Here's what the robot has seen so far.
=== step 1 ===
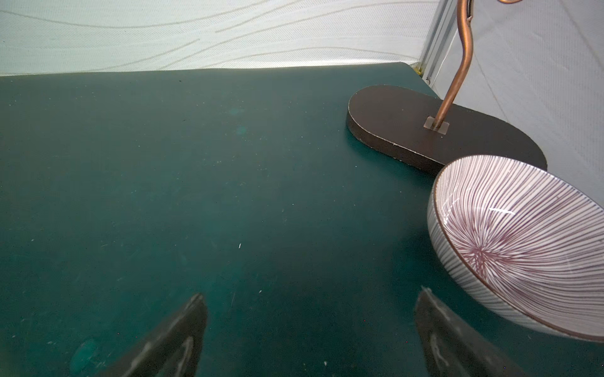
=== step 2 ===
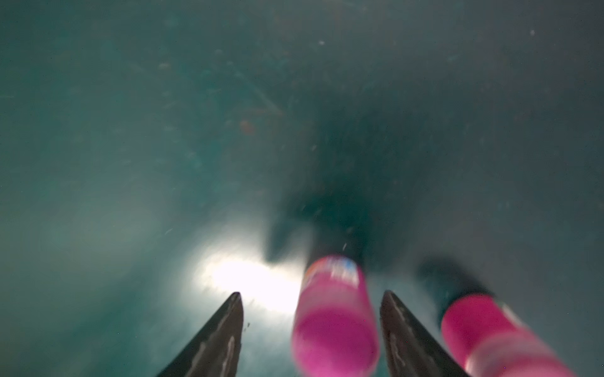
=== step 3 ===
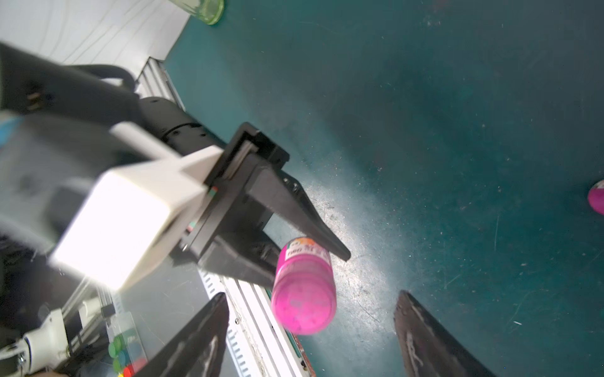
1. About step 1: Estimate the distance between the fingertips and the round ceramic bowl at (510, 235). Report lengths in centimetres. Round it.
18
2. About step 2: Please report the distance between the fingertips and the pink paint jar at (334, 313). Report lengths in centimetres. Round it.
2
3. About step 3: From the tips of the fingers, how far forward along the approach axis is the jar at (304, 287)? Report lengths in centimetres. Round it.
1
